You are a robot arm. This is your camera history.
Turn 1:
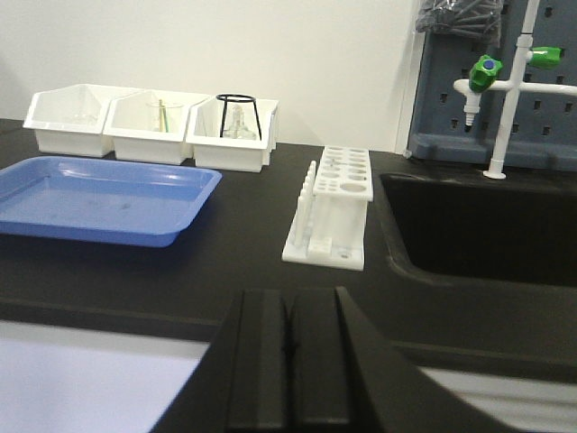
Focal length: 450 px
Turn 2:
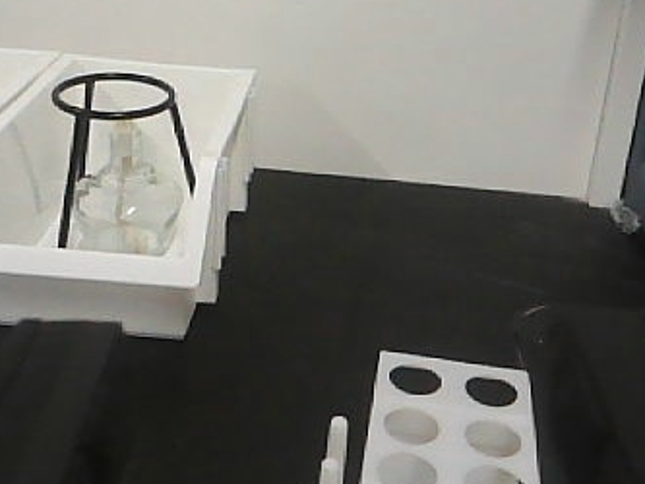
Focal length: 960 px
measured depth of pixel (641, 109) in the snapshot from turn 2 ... 78 centimeters.
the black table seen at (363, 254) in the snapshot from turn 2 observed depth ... 73 centimeters.
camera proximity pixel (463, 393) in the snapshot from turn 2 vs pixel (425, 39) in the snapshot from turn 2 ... Pixel (463, 393) in the snapshot from turn 2.
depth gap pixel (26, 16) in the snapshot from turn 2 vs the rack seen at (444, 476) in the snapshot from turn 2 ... 42 centimeters.
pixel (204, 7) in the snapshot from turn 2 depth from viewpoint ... 79 centimeters.
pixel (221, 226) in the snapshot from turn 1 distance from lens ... 62 centimeters.
